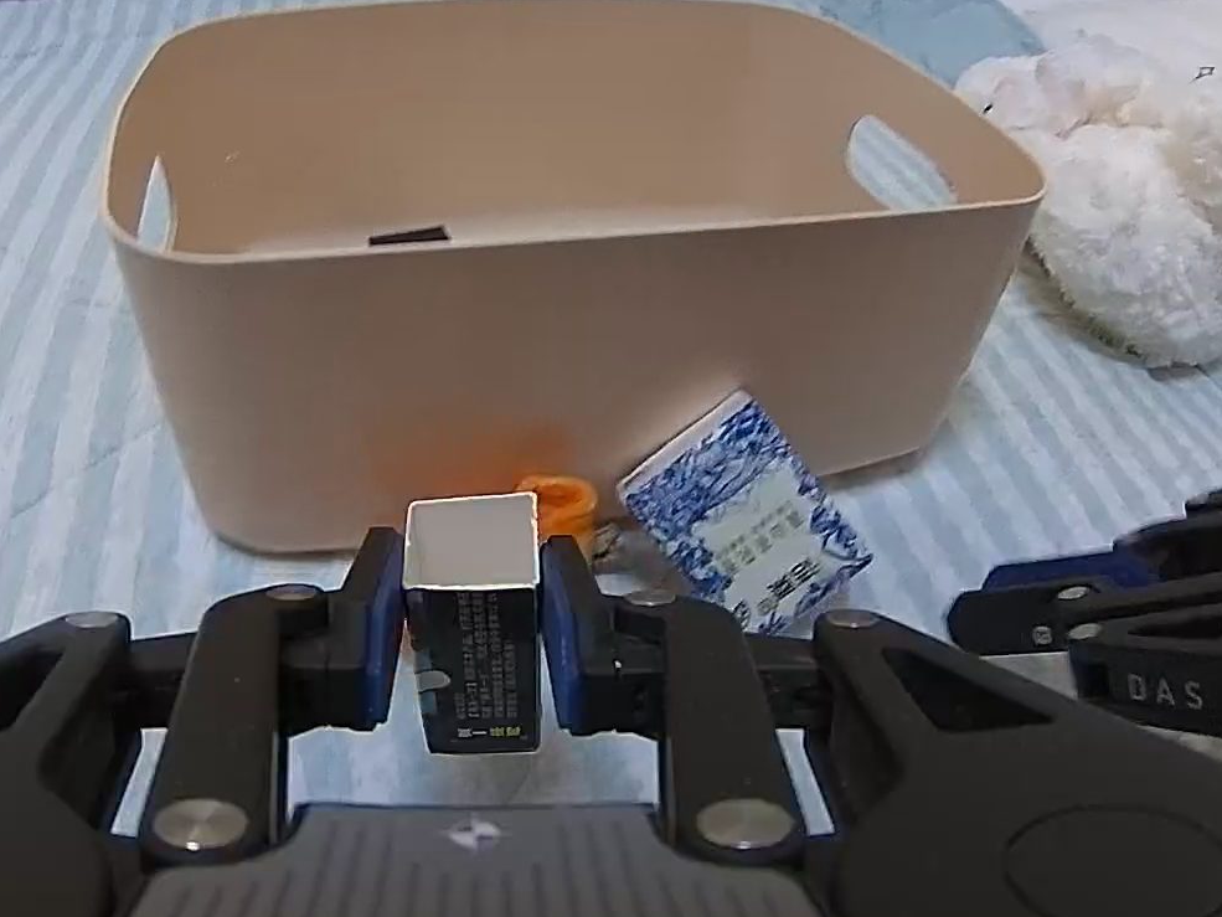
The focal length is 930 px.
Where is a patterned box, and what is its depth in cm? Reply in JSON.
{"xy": [746, 529], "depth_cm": 24.4}
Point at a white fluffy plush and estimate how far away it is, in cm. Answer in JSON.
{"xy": [1144, 215], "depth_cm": 34.7}
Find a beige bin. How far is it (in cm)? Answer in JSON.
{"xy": [572, 379], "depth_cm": 24.2}
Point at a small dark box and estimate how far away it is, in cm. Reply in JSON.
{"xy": [473, 618], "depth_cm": 13.0}
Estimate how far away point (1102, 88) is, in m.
0.400
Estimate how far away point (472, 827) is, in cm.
6.1
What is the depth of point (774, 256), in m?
0.227
